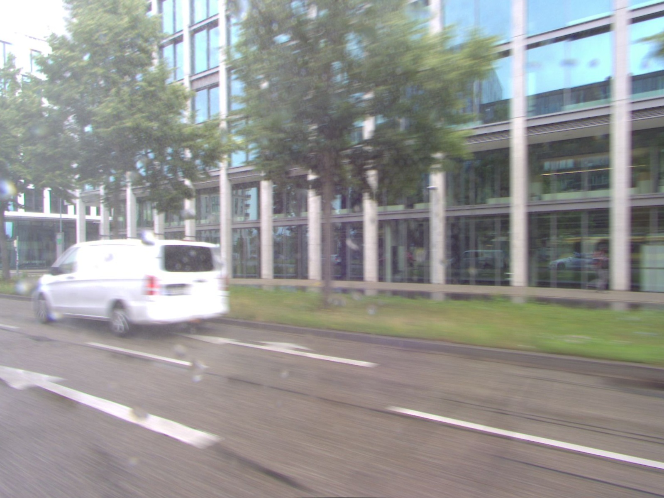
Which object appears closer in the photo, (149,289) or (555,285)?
(149,289)

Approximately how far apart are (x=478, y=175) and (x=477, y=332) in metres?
26.1

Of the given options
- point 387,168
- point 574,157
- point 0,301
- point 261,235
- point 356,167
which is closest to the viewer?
point 356,167

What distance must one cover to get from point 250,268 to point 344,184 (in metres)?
32.6

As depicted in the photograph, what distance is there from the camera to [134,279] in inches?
301

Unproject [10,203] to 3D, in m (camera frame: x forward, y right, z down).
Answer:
(21.07, -16.32, -2.22)

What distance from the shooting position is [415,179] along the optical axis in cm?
1195

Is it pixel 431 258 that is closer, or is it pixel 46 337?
pixel 46 337

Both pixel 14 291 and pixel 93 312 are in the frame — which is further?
pixel 14 291

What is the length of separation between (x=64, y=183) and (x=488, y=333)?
23.2 m

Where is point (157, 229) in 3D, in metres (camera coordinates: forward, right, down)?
(32.24, -13.64, -1.49)

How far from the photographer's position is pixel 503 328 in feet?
25.8

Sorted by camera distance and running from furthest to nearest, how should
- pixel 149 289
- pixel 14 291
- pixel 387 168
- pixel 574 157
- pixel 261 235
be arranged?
1. pixel 261 235
2. pixel 574 157
3. pixel 14 291
4. pixel 387 168
5. pixel 149 289

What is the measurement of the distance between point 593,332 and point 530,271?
14.0 m

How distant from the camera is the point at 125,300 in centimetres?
780

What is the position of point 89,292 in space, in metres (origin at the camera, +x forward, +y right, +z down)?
(8.44, -4.96, 0.86)

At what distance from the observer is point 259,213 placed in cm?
3117

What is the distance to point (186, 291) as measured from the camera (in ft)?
24.3

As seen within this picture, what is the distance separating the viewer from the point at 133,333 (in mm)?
7520

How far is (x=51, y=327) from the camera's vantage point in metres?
8.84

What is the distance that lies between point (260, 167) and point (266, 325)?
482 centimetres

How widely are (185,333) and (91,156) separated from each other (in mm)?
12555

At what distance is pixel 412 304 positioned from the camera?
11486mm
